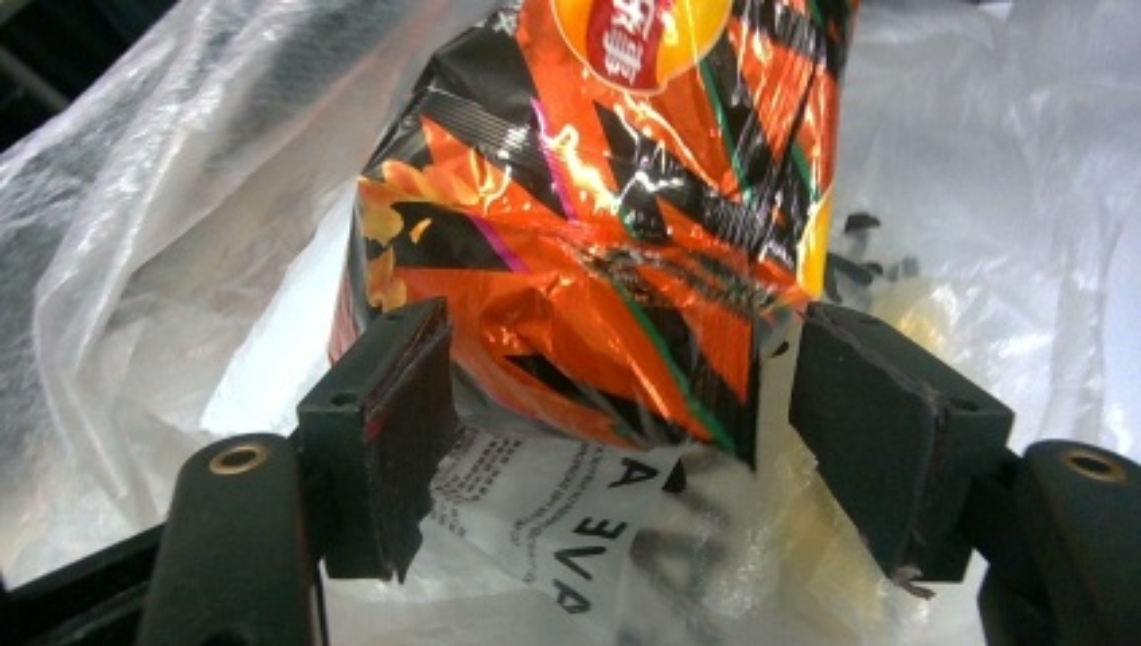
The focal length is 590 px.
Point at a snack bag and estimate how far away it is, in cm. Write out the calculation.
Position in the image: (596, 178)
Opposite edges: (360, 177), (825, 233)
Apparent size = sqrt((825 - 360)**2 + (233 - 177)**2) = 468 px
Actual size ~ 10.0 cm
Depth = focal length * actual size / apparent size = 590 * 10.0 / 468 = 12.6 cm
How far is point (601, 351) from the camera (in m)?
0.111
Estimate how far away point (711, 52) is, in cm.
13.4
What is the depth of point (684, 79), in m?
0.135
